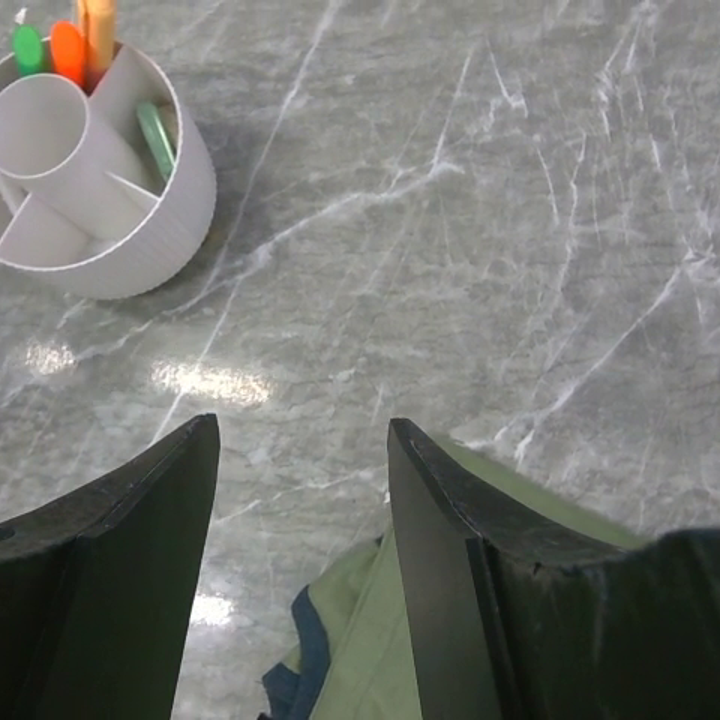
Operator: Would moving the gripper 10 cm in its pointing direction leave it still before the green-capped marker at column 27, row 41?
a) Yes b) No
Robot: a)
Operator: fingertips—the orange marker at column 66, row 45 distance?
a) 28.7 cm b) 15.7 cm c) 96.2 cm d) 52.6 cm
Robot: a)
Operator: For alignment with the green-capped marker at column 27, row 41, what lateral step should the arm take?
a) 15.6 cm to the right b) 15.6 cm to the left
Robot: b)
